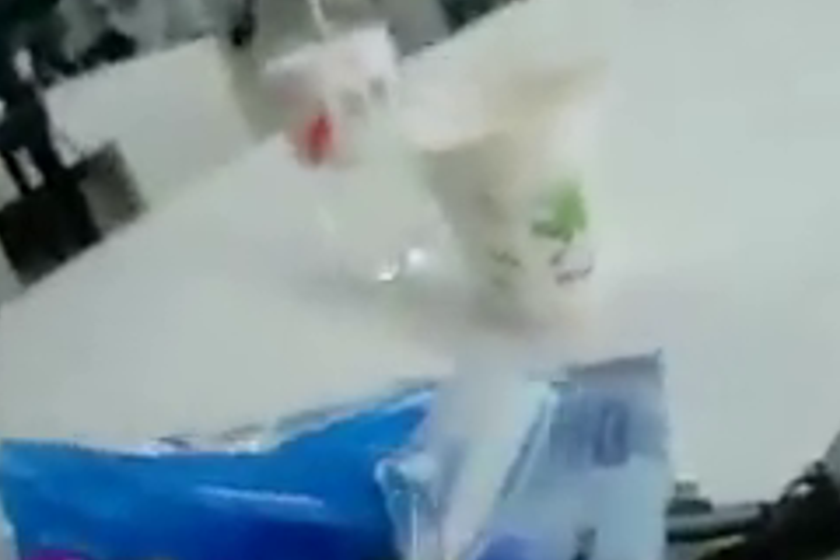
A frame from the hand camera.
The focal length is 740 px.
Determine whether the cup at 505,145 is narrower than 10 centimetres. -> yes
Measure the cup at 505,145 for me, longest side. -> approximately 9.3 centimetres
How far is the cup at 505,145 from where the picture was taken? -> approximately 24.3 centimetres
